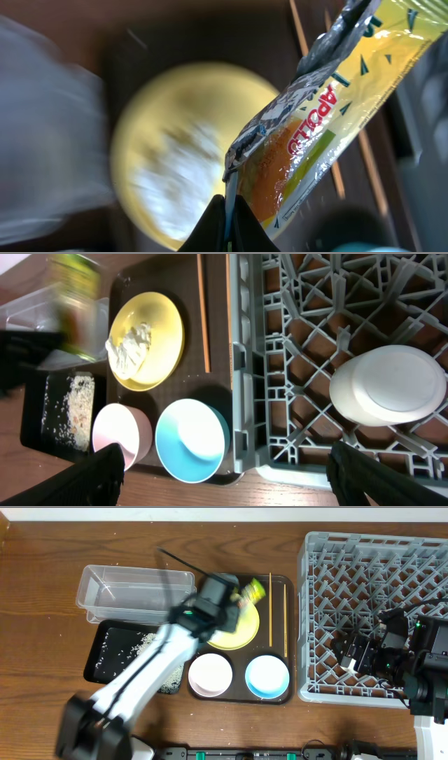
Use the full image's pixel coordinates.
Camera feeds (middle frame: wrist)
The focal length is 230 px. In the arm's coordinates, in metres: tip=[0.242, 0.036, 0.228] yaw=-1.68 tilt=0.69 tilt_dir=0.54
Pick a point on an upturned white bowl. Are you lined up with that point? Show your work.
Upturned white bowl: pixel (388, 383)
Spot straight below the gripper: (299, 422)
Error right in the image ~ 0.079 m
Error up in the image ~ 0.039 m
Image right, in the arm's axes = (cos(yaw), sin(yaw)) = (cos(-1.68), sin(-1.68)) = (-0.109, -0.994)
Image up, in the arm's axes = (-sin(yaw), cos(yaw)) = (0.994, -0.109)
Move = error right * image right + error up * image up = 0.079 * (-0.109, -0.994) + 0.039 * (0.994, -0.109) = (0.030, -0.083) m
Target = tip + move = (0.242, 0.036) + (0.030, -0.083) = (0.272, -0.047) m
Length of the move = sqrt(0.030**2 + (-0.083)**2) = 0.088 m
Lined up (within 0.02 m)? 0.088 >= 0.02, so no
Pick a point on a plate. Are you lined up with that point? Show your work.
Plate: pixel (164, 324)
Spot straight below the gripper: (299, 422)
Error right in the image ~ -0.230 m
Error up in the image ~ 0.166 m
Image right, in the arm's axes = (cos(yaw), sin(yaw)) = (cos(-1.68), sin(-1.68)) = (-0.109, -0.994)
Image up, in the arm's axes = (-sin(yaw), cos(yaw)) = (0.994, -0.109)
Move = error right * image right + error up * image up = -0.230 * (-0.109, -0.994) + 0.166 * (0.994, -0.109) = (0.190, 0.211) m
Target = tip + move = (0.242, 0.036) + (0.190, 0.211) = (0.432, 0.247) m
Length of the move = sqrt(0.190**2 + 0.211**2) = 0.284 m
Lined up (within 0.02 m)? 0.284 >= 0.02, so no
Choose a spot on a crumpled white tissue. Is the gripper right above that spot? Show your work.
Crumpled white tissue: pixel (129, 348)
Spot straight below the gripper: (299, 422)
Error right in the image ~ -0.291 m
Error up in the image ~ 0.123 m
Image right, in the arm's axes = (cos(yaw), sin(yaw)) = (cos(-1.68), sin(-1.68)) = (-0.109, -0.994)
Image up, in the arm's axes = (-sin(yaw), cos(yaw)) = (0.994, -0.109)
Move = error right * image right + error up * image up = -0.291 * (-0.109, -0.994) + 0.123 * (0.994, -0.109) = (0.154, 0.276) m
Target = tip + move = (0.242, 0.036) + (0.154, 0.276) = (0.396, 0.312) m
Length of the move = sqrt(0.154**2 + 0.276**2) = 0.316 m
Lined up (within 0.02 m)? 0.316 >= 0.02, so no
